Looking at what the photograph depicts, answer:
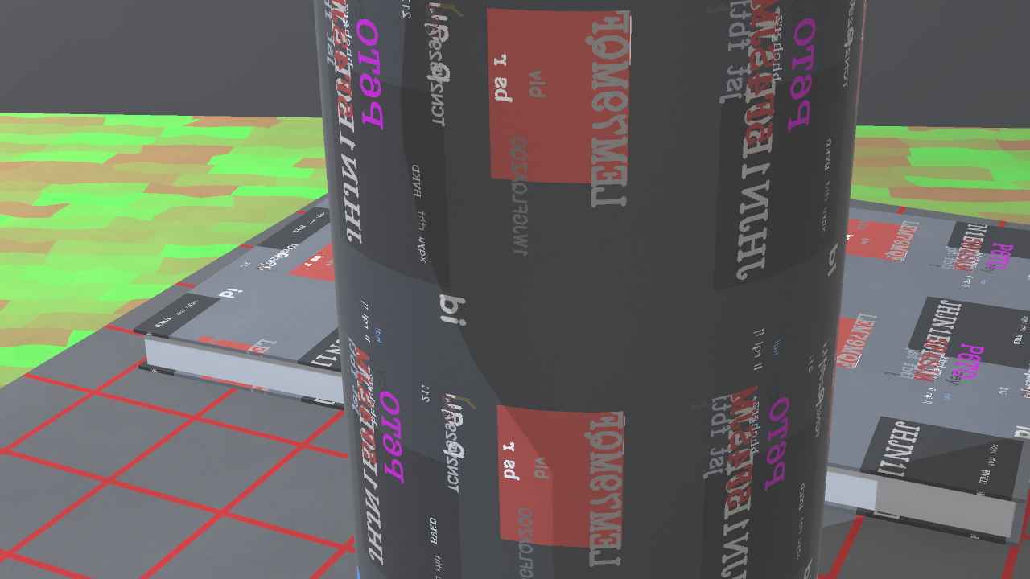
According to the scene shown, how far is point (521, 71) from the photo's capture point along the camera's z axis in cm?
17.0

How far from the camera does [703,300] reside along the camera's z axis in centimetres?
18.3

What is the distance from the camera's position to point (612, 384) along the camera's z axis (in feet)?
0.609

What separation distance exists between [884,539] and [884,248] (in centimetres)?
13.3

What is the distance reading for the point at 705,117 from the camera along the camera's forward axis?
0.567 ft

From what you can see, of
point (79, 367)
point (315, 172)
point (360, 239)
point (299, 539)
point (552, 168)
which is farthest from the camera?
point (315, 172)

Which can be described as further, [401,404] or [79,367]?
[79,367]

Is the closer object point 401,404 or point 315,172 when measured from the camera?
point 401,404

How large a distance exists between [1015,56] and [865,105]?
78 millimetres

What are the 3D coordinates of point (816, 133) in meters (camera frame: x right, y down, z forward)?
(0.038, -0.020, 0.184)

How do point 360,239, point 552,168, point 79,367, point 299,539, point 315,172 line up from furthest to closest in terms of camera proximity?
point 315,172
point 79,367
point 299,539
point 360,239
point 552,168

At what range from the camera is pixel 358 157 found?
0.190 m

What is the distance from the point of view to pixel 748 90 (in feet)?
0.570

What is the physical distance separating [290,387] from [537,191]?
20.5cm

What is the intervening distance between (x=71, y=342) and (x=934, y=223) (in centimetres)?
25.4

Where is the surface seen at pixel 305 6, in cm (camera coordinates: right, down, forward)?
(-11.1, -15.0, 76.6)

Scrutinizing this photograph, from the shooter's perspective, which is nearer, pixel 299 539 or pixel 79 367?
pixel 299 539

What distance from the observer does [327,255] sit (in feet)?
1.386

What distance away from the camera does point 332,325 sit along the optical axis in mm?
380

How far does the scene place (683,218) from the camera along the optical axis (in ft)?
0.582

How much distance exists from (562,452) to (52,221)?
0.339 m

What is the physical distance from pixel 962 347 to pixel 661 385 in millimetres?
198

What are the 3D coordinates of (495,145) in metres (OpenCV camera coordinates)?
(-0.002, -0.017, 0.174)
